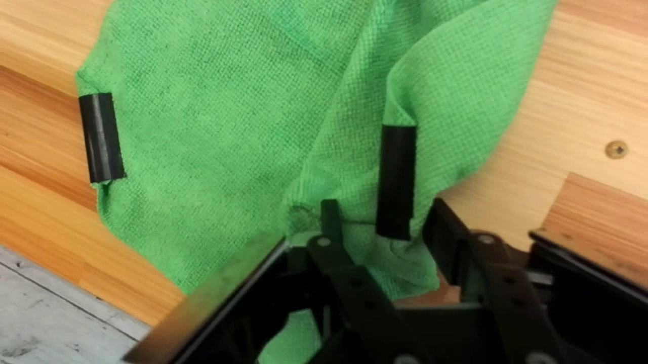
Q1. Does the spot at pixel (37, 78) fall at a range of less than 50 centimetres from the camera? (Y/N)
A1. Y.

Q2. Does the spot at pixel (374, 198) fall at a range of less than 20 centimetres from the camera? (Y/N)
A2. Y.

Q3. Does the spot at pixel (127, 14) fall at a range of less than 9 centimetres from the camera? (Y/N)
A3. N.

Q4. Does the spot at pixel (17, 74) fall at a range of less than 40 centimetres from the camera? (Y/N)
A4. Y.

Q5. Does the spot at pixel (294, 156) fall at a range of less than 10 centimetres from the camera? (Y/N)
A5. N.

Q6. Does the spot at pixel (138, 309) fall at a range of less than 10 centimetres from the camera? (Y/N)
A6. N.

